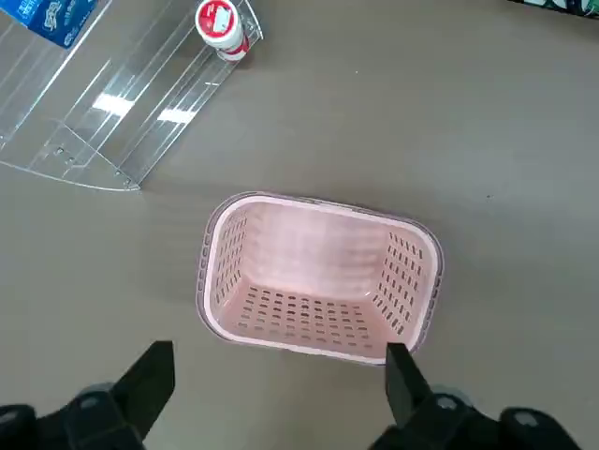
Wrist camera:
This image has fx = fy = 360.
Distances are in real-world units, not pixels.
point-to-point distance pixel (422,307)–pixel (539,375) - 41 cm
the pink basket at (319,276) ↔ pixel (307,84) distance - 31 cm
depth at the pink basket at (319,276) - 63 cm
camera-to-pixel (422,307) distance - 46 cm
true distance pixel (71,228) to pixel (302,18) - 51 cm
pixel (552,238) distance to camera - 63 cm
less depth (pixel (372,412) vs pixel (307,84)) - pixel (307,84)
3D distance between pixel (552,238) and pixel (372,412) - 45 cm
